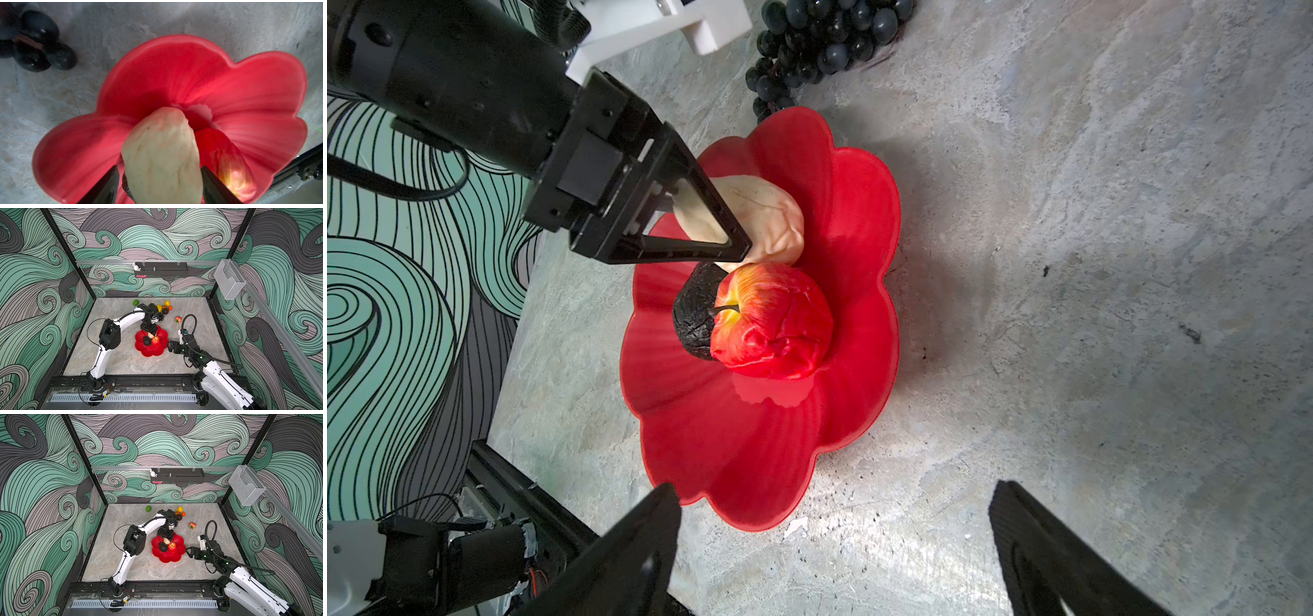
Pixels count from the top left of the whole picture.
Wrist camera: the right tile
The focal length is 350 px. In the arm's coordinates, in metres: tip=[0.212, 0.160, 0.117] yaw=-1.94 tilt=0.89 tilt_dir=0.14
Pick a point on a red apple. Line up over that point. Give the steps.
Red apple: at (772, 324)
Where the gripper would land: (940, 459)
Error right in the picture ≈ -0.071 m
Error up in the picture ≈ 0.066 m
Picture right, in the arm's axes = (cos(yaw), sin(yaw)) = (cos(-1.94), sin(-1.94)) = (-0.361, -0.933)
Picture up, in the arm's axes = (-sin(yaw), cos(yaw)) = (0.933, -0.361)
Move = error right · picture right + error up · picture up = -0.071 · (-0.361, -0.933) + 0.066 · (0.933, -0.361) = (0.087, 0.042) m
Goal = tip + move = (0.212, 0.160) + (0.087, 0.042) = (0.299, 0.202) m
Length of the move = √(0.087² + 0.042²) = 0.097 m
Lined up already (within 0.02 m)? 0.097 ≥ 0.02, so no
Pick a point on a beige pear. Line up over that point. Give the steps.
Beige pear: at (770, 213)
Where the gripper would land: (940, 459)
Error right in the picture ≈ -0.079 m
Error up in the picture ≈ 0.136 m
Picture right, in the arm's axes = (cos(yaw), sin(yaw)) = (cos(-1.94), sin(-1.94)) = (-0.361, -0.933)
Picture up, in the arm's axes = (-sin(yaw), cos(yaw)) = (0.933, -0.361)
Move = error right · picture right + error up · picture up = -0.079 · (-0.361, -0.933) + 0.136 · (0.933, -0.361) = (0.155, 0.025) m
Goal = tip + move = (0.212, 0.160) + (0.155, 0.025) = (0.367, 0.185) m
Length of the move = √(0.155² + 0.025²) = 0.157 m
Lined up already (within 0.02 m)? 0.157 ≥ 0.02, so no
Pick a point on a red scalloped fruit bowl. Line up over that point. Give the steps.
Red scalloped fruit bowl: at (754, 453)
Where the gripper would land: (940, 459)
Error right in the picture ≈ -0.113 m
Error up in the picture ≈ -0.002 m
Picture right, in the arm's axes = (cos(yaw), sin(yaw)) = (cos(-1.94), sin(-1.94)) = (-0.361, -0.933)
Picture up, in the arm's axes = (-sin(yaw), cos(yaw)) = (0.933, -0.361)
Move = error right · picture right + error up · picture up = -0.113 · (-0.361, -0.933) + (-0.002) · (0.933, -0.361) = (0.039, 0.106) m
Goal = tip + move = (0.212, 0.160) + (0.039, 0.106) = (0.251, 0.266) m
Length of the move = √(0.039² + 0.106²) = 0.113 m
Lined up already (within 0.02 m)? 0.113 ≥ 0.02, so no
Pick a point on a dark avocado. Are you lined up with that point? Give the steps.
Dark avocado: at (695, 314)
Where the gripper would land: (940, 459)
Error right in the picture ≈ -0.153 m
Error up in the picture ≈ 0.085 m
Picture right, in the arm's axes = (cos(yaw), sin(yaw)) = (cos(-1.94), sin(-1.94)) = (-0.361, -0.933)
Picture up, in the arm's axes = (-sin(yaw), cos(yaw)) = (0.933, -0.361)
Move = error right · picture right + error up · picture up = -0.153 · (-0.361, -0.933) + 0.085 · (0.933, -0.361) = (0.135, 0.112) m
Goal = tip + move = (0.212, 0.160) + (0.135, 0.112) = (0.347, 0.272) m
Length of the move = √(0.135² + 0.112²) = 0.175 m
Lined up (within 0.02 m)? 0.175 ≥ 0.02, so no
